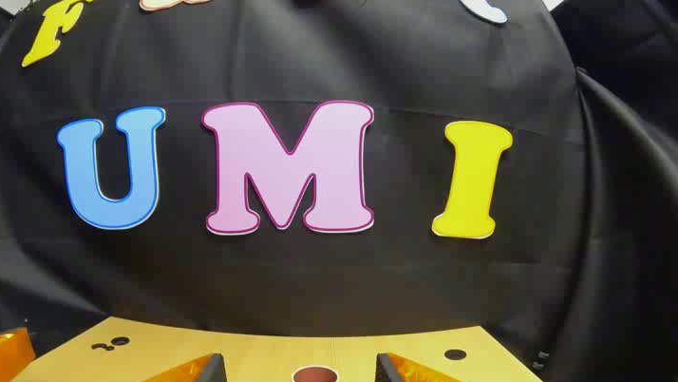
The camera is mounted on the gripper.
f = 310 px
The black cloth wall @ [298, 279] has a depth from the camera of 67 cm.
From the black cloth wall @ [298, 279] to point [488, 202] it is 50 cm.
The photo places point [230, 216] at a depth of 61 cm.
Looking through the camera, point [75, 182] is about 54 cm away.
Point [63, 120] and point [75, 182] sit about 19 cm from each other.
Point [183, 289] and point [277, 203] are 36 cm apart.
